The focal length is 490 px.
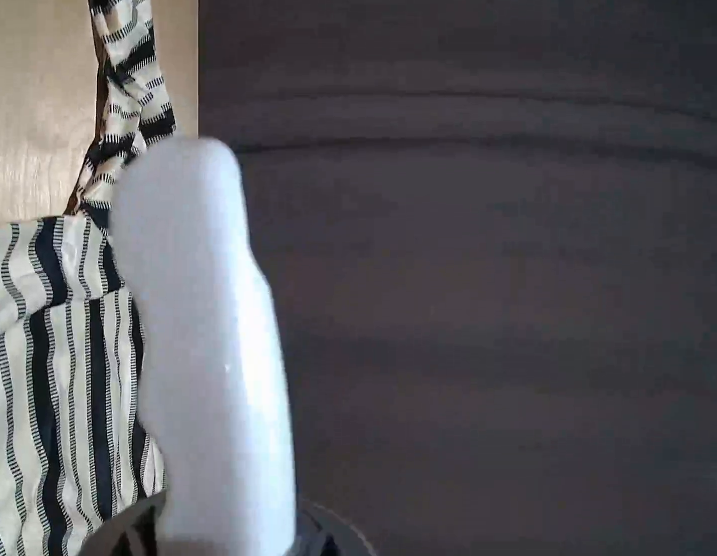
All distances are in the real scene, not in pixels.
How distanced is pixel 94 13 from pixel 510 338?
0.96 m

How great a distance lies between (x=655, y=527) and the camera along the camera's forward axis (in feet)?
3.51

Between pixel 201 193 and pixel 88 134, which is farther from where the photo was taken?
pixel 88 134

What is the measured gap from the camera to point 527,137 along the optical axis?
1016mm

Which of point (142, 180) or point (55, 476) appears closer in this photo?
point (142, 180)

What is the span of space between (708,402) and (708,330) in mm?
157

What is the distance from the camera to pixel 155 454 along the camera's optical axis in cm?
35.9

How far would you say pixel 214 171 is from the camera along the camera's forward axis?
0.256ft

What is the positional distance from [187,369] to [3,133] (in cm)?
20.6

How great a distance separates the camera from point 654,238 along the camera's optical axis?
1031mm

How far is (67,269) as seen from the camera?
9.50 inches

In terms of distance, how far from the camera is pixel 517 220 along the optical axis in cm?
103.6

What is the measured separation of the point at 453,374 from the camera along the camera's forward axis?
1.07m

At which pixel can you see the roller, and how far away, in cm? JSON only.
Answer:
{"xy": [209, 359], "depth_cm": 7.5}

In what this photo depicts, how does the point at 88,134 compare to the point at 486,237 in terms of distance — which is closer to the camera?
the point at 88,134

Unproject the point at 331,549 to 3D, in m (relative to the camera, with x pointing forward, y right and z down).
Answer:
(0.088, -0.003, 0.052)

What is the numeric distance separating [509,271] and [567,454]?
1.357 ft

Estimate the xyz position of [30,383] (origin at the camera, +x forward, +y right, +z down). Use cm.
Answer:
(21.9, -16.8, 5.2)
